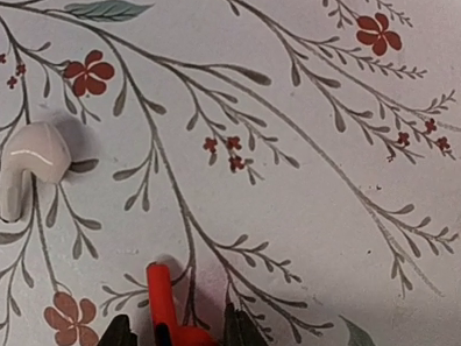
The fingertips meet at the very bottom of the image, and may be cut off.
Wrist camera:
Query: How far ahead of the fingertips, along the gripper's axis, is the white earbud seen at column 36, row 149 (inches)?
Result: 1.1 inches
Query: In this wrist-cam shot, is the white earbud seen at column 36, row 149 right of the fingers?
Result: nope
